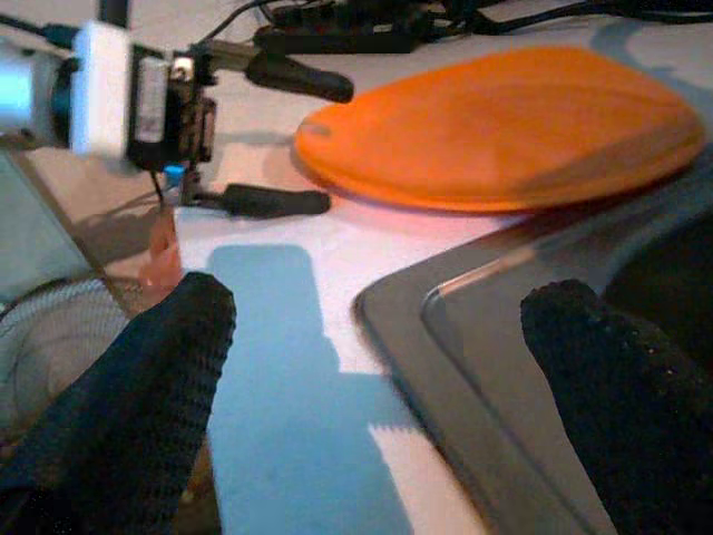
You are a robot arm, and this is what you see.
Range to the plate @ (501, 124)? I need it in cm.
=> around 30.0cm
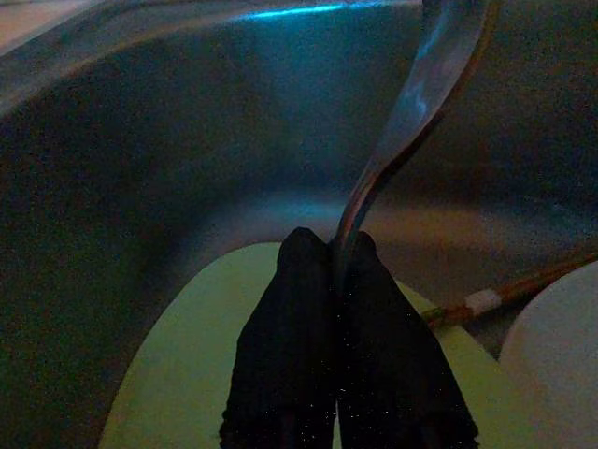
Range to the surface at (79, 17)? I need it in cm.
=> around 25.1cm
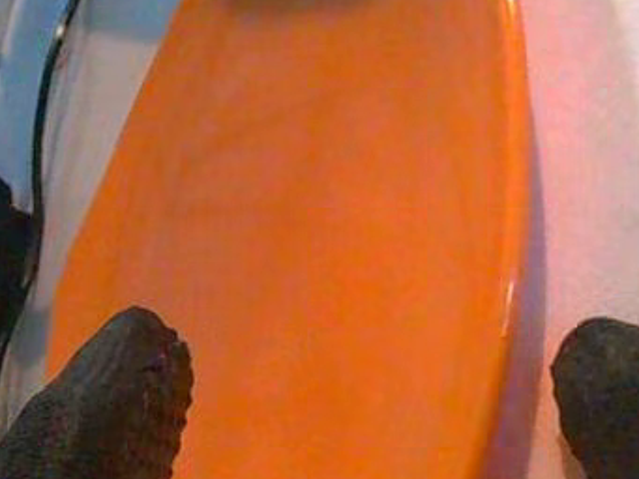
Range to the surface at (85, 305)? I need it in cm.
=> around 30.0cm
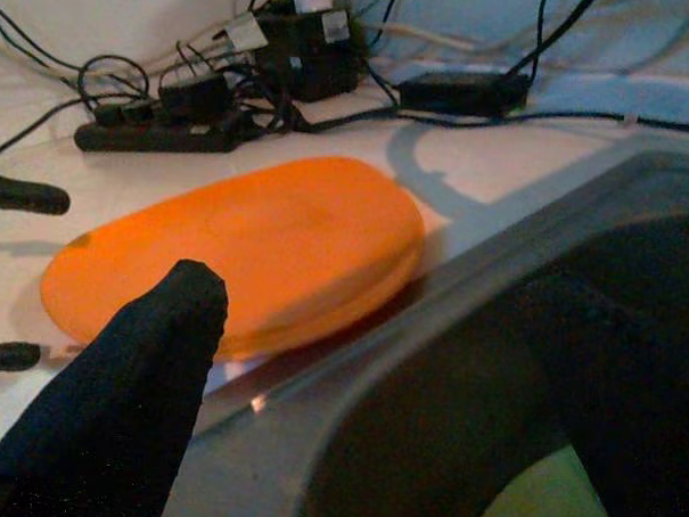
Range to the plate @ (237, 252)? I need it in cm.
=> around 30.2cm
